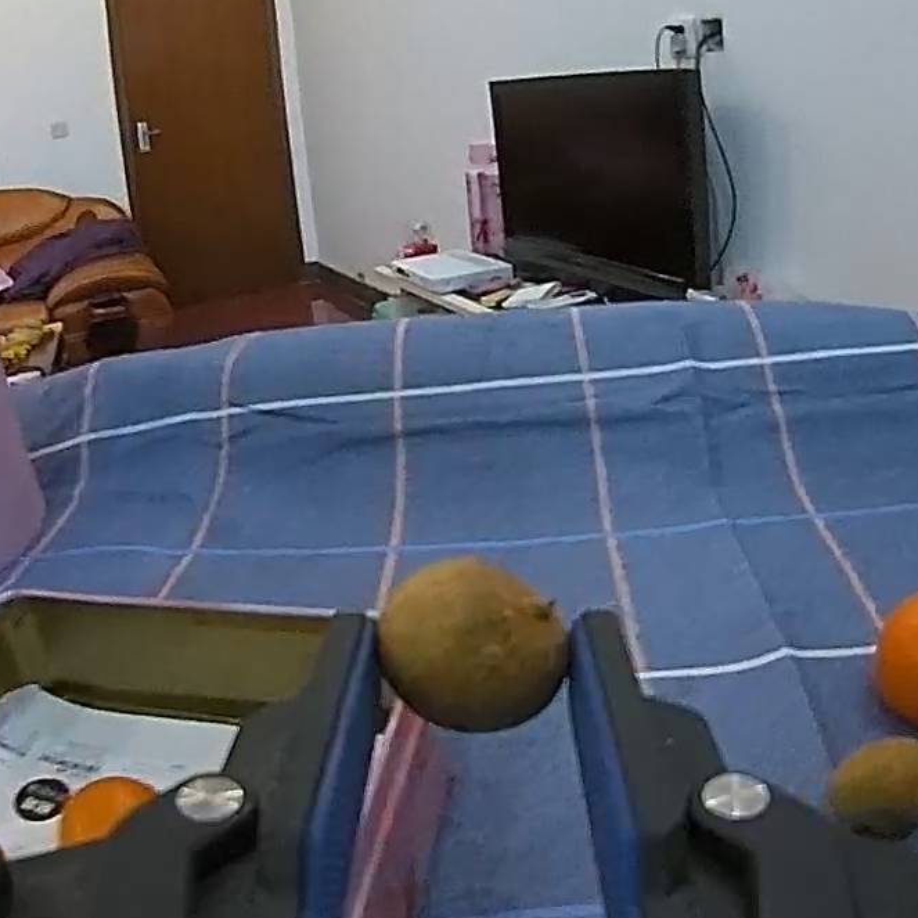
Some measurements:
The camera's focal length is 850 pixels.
Would you mind estimating how wide the brownish-green round fruit near 472,644 is?
Answer: 1.1 inches
Report the point-to-point distance between the blue checked cloth near 634,446 and the small brownish fruit near 885,787.
Answer: My estimate is 8.6 inches.
